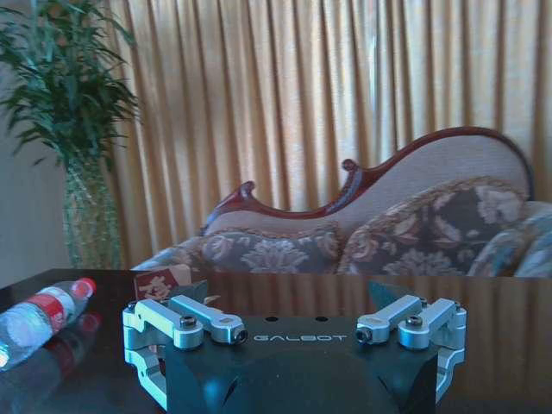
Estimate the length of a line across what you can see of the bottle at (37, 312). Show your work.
Physical size ≈ 6.1 cm
Edge pixels: (27, 298), (53, 335)
Size in pixels = √((53 - 27)² + (335 - 298)²) = 45 px
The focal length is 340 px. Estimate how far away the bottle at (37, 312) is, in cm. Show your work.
Distance = focal length · physical size / size in pixels = 340 · 6.1 / 45 = 46.1 cm
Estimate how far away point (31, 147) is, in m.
2.555
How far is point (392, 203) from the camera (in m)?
1.606
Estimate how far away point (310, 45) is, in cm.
218.1
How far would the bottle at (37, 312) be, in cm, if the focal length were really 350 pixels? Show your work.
Distance = focal length · physical size / size in pixels = 350 · 6.1 / 45 = 47.4 cm
